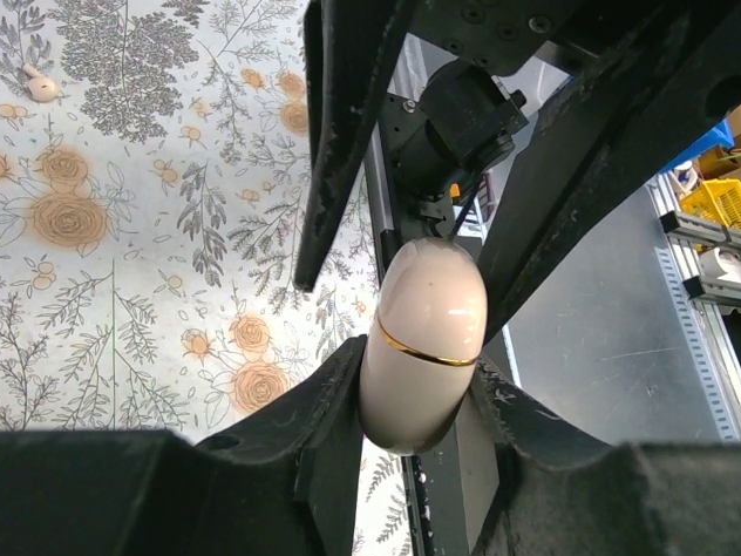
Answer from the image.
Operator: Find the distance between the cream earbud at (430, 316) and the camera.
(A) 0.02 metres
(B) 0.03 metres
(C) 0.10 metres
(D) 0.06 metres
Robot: C
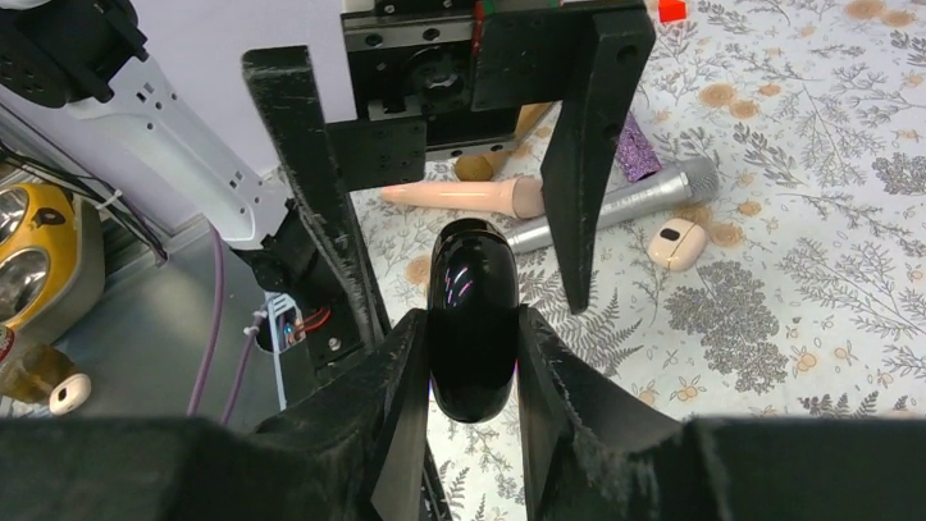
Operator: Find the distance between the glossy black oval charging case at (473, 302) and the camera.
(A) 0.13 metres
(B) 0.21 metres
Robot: A
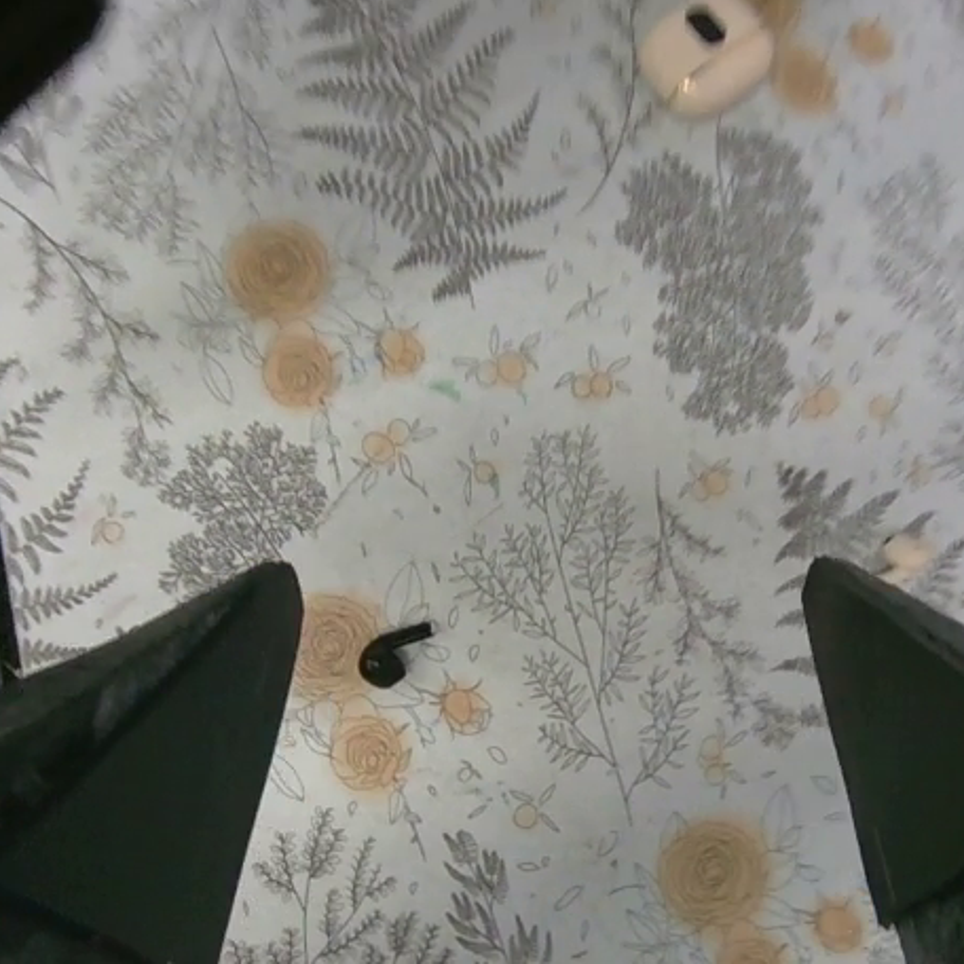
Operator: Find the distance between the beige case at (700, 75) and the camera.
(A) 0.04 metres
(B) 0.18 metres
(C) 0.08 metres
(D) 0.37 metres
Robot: D
